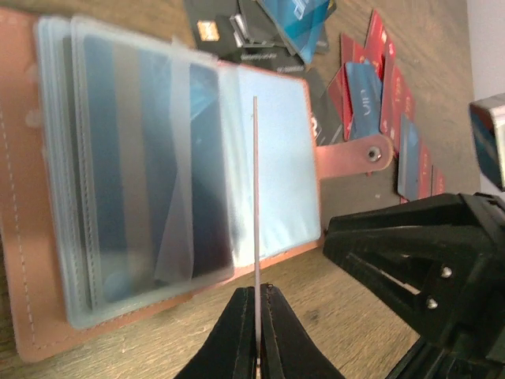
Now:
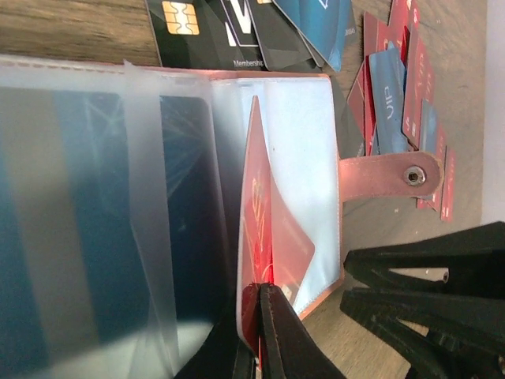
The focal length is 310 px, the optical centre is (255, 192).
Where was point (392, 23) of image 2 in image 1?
[368, 47]
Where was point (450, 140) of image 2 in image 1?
[437, 162]
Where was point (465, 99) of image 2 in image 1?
[452, 133]
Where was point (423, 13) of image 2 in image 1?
[399, 50]
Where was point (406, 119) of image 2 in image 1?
[384, 122]
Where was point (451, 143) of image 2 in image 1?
[438, 165]
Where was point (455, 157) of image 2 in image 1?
[444, 179]
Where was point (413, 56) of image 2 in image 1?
[390, 77]
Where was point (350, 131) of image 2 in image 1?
[329, 112]
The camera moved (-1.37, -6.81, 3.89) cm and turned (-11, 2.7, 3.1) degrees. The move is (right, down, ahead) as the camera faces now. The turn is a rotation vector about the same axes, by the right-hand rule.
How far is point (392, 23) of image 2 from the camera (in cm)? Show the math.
Same point in image 1: (368, 47)
Lens distortion: small
Without the rotation = (368, 47) rotated by (11, -2.7, -3.1) degrees = (354, -37)
Shift in y = -37 - 23 = -60 px
Pixels from centre = -37 - 192 = -229 px
Depth = (focal length · move down - pixels from centre · move ahead) / shift = (310 · (-6.81) - (-229) · 3.89) / (-60) = (-2111.1 - (-890.81)) / (-60) = -1220.29 / (-60) = 20.3 cm
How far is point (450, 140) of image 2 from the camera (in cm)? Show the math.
Same point in image 1: (437, 162)
Lens distortion: small
Without the rotation = (437, 162) rotated by (11, -2.7, -3.1) degrees = (421, 92)
Shift in y = 92 - 140 = -48 px
Pixels from centre = 92 - 192 = -100 px
Depth = (focal length · move down - pixels from centre · move ahead) / shift = (310 · (-6.81) - (-100) · 3.89) / (-48) = (-2111.1 - (-389)) / (-48) = -1722.1 / (-48) = 35.9 cm
